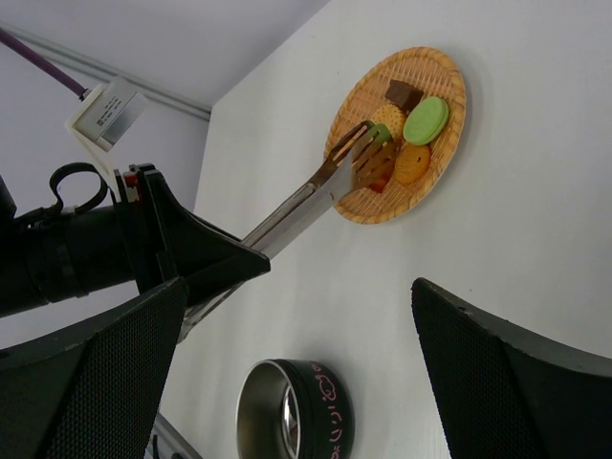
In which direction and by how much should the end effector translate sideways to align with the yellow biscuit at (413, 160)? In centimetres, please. Probably 10.1cm right.
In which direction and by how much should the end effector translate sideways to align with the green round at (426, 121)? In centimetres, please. Probably 10.9cm right.
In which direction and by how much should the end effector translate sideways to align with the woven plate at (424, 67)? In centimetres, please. Probably 11.6cm right.
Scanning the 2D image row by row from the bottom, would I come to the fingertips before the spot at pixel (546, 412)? No.
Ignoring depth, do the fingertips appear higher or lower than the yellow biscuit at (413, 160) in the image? In the image, the fingertips appear lower than the yellow biscuit at (413, 160).
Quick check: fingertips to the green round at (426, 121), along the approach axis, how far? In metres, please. Looks like 0.201m.
